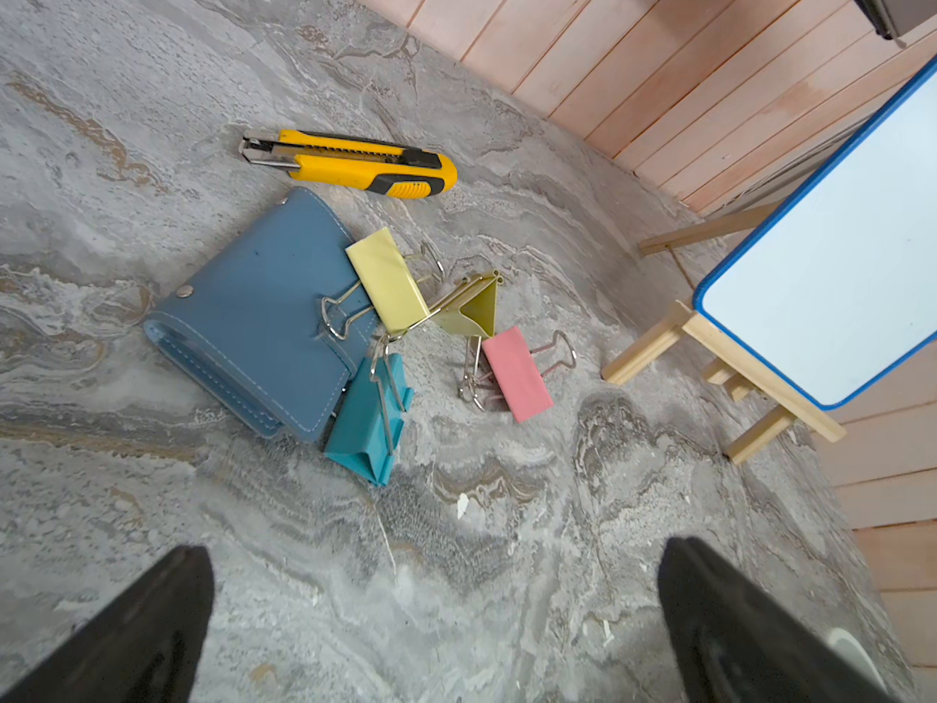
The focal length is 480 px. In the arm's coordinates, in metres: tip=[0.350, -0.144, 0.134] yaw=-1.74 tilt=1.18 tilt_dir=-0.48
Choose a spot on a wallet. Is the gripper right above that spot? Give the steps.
Wallet: pixel (242, 332)
Where the gripper would land: (242, 597)
Offset right in the image ≈ -0.027 m
Offset up in the image ≈ 0.084 m
Image right, in the arm's axes = (cos(yaw), sin(yaw)) = (cos(-1.74), sin(-1.74)) = (-0.168, -0.986)
Image up, in the arm's axes = (-sin(yaw), cos(yaw)) = (0.986, -0.168)
Move = offset right · image right + offset up · image up = -0.027 · (-0.168, -0.986) + 0.084 · (0.986, -0.168) = (0.087, 0.013) m
Target = tip + move = (0.350, -0.144) + (0.087, 0.013) = (0.437, -0.131) m
Distance to move = √(0.087² + 0.013²) = 0.088 m
Lined up (within 0.02 m)? 0.088 ≥ 0.02, so no
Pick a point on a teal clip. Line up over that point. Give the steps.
Teal clip: pixel (370, 421)
Where the gripper would land: (242, 597)
Offset right in the image ≈ 0.035 m
Offset up in the image ≈ 0.063 m
Image right, in the arm's axes = (cos(yaw), sin(yaw)) = (cos(-1.74), sin(-1.74)) = (-0.168, -0.986)
Image up, in the arm's axes = (-sin(yaw), cos(yaw)) = (0.986, -0.168)
Move = offset right · image right + offset up · image up = 0.035 · (-0.168, -0.986) + 0.063 · (0.986, -0.168) = (0.056, -0.045) m
Target = tip + move = (0.350, -0.144) + (0.056, -0.045) = (0.406, -0.189) m
Distance to move = √(0.056² + (-0.045)²) = 0.072 m
Lined up to begin with (within 0.02 m)? 0.072 ≥ 0.02, so no
